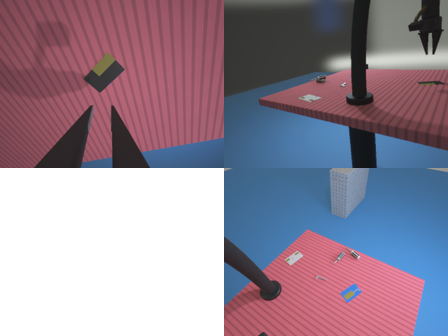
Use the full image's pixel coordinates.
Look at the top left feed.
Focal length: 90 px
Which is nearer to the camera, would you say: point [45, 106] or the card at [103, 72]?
card at [103, 72]
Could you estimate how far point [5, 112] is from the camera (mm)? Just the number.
272
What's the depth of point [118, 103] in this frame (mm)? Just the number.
253
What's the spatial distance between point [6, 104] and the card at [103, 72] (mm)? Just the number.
286
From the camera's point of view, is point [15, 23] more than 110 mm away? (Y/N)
Y
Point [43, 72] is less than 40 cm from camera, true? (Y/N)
Y
